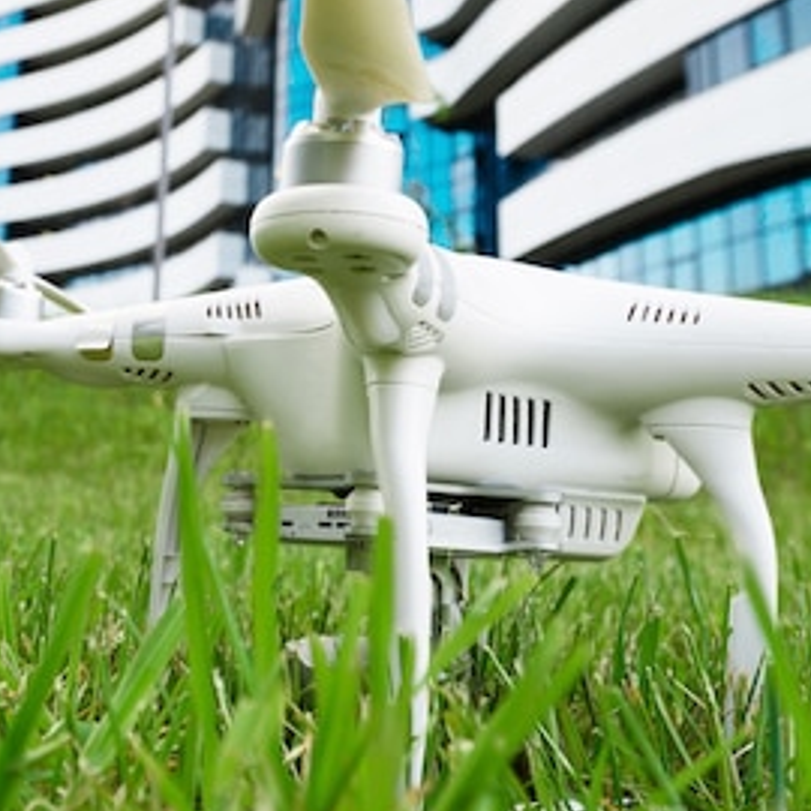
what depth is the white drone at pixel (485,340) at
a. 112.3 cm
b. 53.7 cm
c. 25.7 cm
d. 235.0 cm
b. 53.7 cm
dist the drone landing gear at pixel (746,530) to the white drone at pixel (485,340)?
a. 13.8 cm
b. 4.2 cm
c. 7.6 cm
a. 13.8 cm
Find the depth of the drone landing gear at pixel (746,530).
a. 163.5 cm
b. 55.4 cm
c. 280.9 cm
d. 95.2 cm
b. 55.4 cm
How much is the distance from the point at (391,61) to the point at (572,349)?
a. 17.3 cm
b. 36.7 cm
a. 17.3 cm
